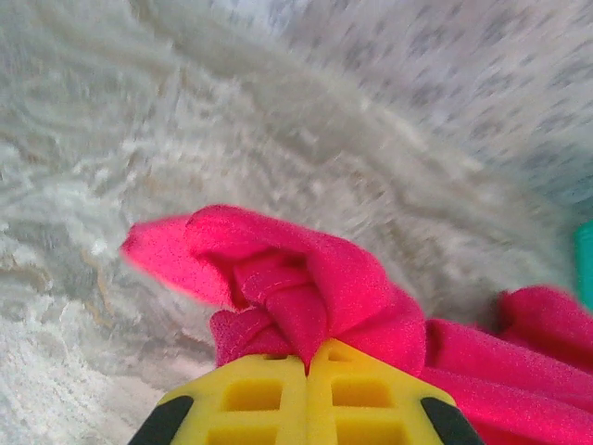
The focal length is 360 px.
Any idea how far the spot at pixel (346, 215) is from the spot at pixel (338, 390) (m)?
0.374 m

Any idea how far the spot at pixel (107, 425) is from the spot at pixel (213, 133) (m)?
0.290 m

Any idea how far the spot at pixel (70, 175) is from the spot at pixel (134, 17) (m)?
0.207 m

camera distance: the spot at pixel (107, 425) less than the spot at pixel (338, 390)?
no

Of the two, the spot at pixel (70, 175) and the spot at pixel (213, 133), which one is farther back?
the spot at pixel (213, 133)

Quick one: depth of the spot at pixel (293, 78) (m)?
0.473 m

